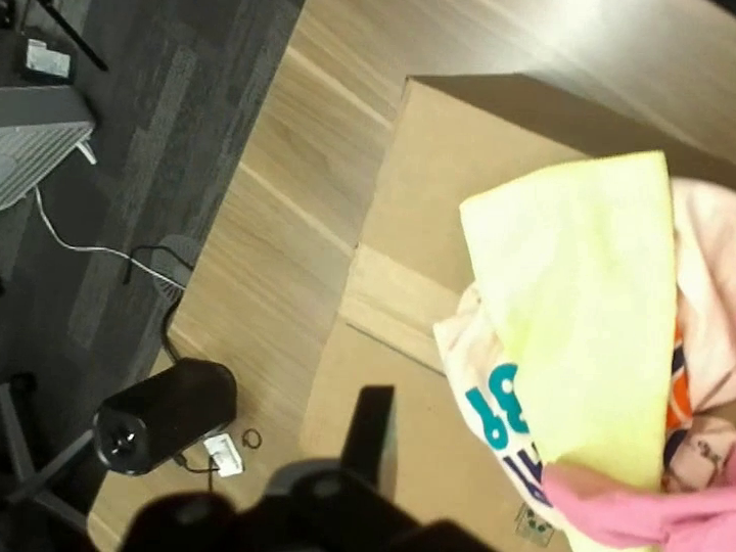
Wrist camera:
Depth to the spot at pixel <253, 164>, please. No need to be exact.
98 centimetres.
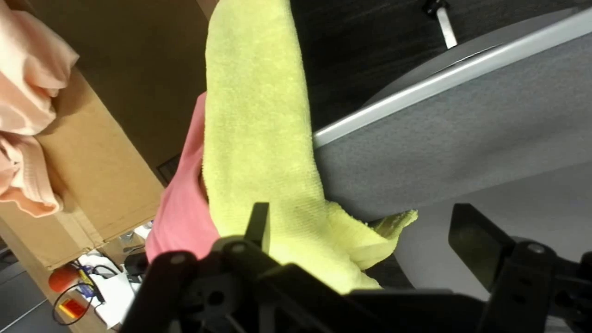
Depth to the green towel located at <258, 115>, please. No need to be exact.
19 centimetres.
